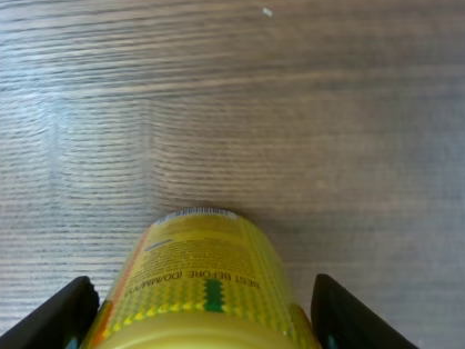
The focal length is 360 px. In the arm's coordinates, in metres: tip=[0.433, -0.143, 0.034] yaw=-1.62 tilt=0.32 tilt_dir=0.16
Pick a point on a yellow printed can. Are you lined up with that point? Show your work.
Yellow printed can: at (204, 272)
Going straight down, the gripper lands at: (210, 239)
Gap right in the picture ≈ 0.001 m
Gap up in the picture ≈ 0.013 m, after correcting for the viewing angle (in raw pixels, the point is below the landing spot)
Picture right, in the arm's axes = (cos(yaw), sin(yaw)) = (cos(-1.62), sin(-1.62)) = (-0.049, -0.999)
Picture up, in the arm's axes = (-sin(yaw), cos(yaw)) = (0.999, -0.049)
Move = gap right × picture right + gap up × picture up = 0.001 × (-0.049, -0.999) + 0.013 × (0.999, -0.049) = (0.013, -0.002) m
Target = tip + move = (0.433, -0.143) + (0.013, -0.002) = (0.446, -0.145) m
Distance to move = √(0.013² + (-0.002)²) = 0.013 m
Lined up (within 0.02 m)? 0.013 < 0.02, so yes
